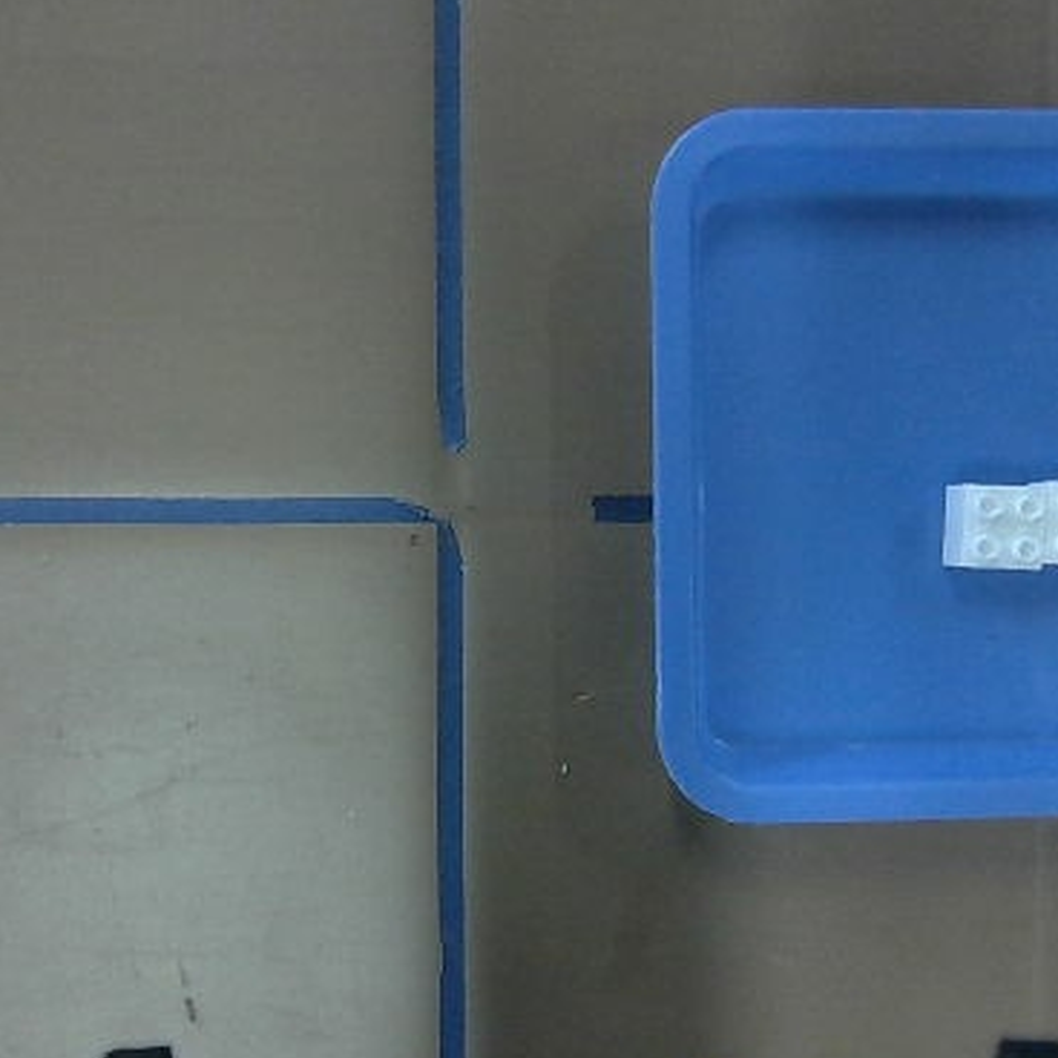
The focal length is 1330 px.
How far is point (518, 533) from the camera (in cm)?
52.4
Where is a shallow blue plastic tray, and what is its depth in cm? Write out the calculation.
Location: (912, 303)
Edge pixels: (1026, 113), (1026, 812)
Span in pixels = 812 - 113 = 699 px
Actual span ≈ 26.4 cm
Depth = focal length × actual span / span in pixels = 1330 × 26.4 / 699 = 50.2 cm
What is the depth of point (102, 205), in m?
0.51
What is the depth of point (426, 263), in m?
0.52
